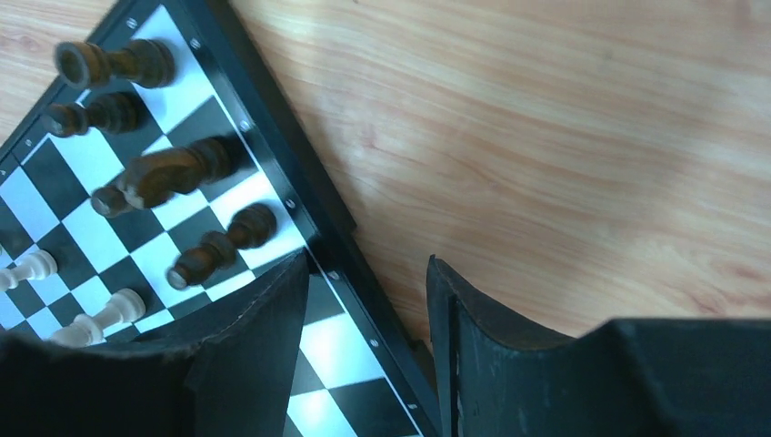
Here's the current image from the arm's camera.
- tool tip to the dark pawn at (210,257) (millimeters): 55
